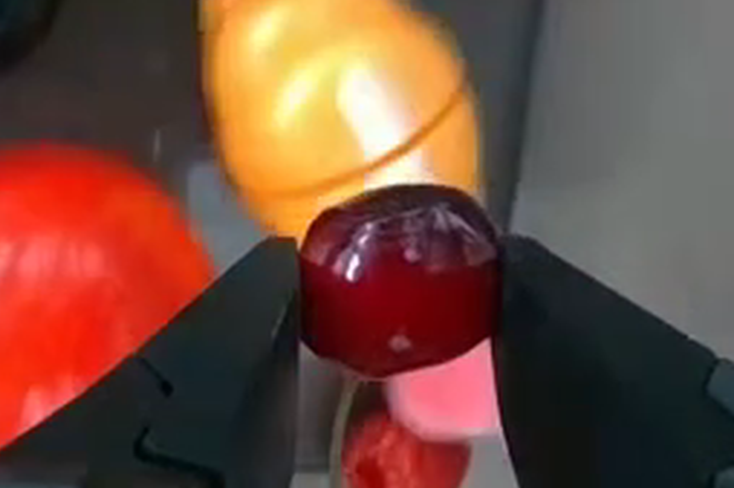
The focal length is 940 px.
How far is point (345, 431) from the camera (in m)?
0.19
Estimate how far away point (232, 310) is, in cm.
8.4
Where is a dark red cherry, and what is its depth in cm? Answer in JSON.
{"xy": [400, 281], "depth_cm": 9.8}
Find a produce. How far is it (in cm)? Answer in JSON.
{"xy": [325, 79], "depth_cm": 14.9}
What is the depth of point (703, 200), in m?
0.22
